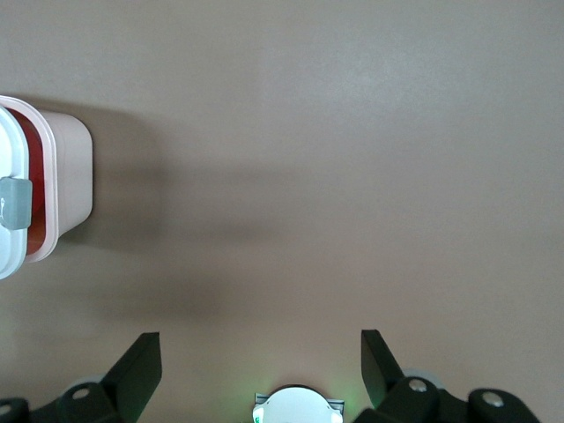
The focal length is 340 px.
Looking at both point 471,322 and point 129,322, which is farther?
point 129,322

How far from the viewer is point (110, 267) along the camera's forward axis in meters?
0.66

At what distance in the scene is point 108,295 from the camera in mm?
676

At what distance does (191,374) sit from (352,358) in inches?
13.26

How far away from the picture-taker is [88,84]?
569 millimetres

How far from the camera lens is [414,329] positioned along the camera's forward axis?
650 mm

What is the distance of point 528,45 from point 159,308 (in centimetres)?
77.8

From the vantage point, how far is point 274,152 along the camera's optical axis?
579 millimetres

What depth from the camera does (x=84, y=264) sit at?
2.170ft

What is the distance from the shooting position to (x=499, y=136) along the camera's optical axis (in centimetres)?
54.8

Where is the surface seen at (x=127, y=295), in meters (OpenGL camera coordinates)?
(-0.311, -0.164, -0.673)

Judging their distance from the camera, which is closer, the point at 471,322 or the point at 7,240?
the point at 7,240

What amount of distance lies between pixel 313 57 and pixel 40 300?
0.71 metres

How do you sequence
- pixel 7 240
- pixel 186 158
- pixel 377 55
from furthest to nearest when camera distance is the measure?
pixel 186 158, pixel 377 55, pixel 7 240

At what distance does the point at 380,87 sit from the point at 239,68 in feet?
0.75

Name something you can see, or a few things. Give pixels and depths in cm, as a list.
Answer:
- narrow red strip (35,189): 45.5 cm

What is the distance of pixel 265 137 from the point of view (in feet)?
1.88

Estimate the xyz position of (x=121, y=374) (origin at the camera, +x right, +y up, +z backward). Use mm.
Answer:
(-56, -55, -116)
